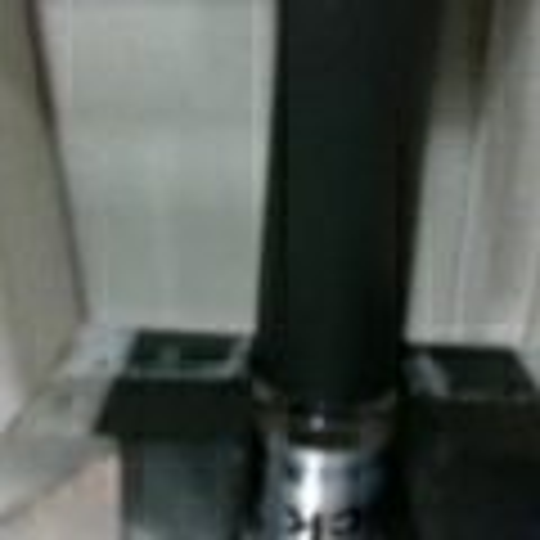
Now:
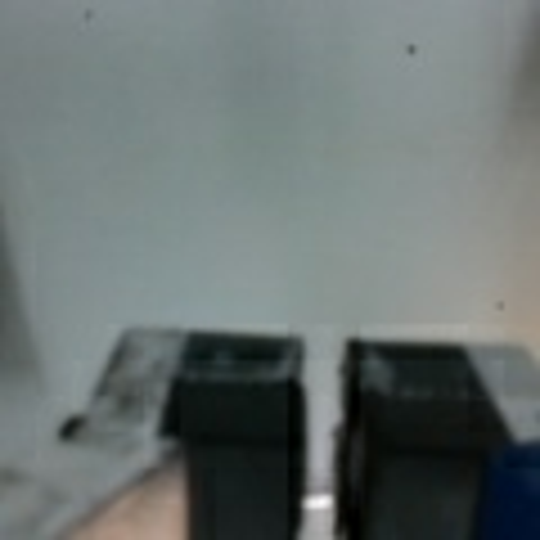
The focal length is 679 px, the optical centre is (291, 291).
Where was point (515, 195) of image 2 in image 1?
out of view
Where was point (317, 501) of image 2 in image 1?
out of view
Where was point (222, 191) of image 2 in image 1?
out of view
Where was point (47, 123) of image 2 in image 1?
out of view
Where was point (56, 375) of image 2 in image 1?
out of view
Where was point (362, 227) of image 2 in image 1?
out of view
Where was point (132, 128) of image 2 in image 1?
out of view
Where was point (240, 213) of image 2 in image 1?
out of view
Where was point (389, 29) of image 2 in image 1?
out of view
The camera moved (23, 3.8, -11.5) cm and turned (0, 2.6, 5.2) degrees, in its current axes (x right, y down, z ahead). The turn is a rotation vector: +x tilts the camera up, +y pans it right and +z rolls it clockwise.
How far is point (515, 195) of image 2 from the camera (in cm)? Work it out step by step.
Match in image 1: out of view, so can't triangulate
Depth by eye ≈ 29.0 cm
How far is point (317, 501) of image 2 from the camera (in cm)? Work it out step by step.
Match in image 1: out of view, so can't triangulate
Depth by eye ≈ 36.0 cm
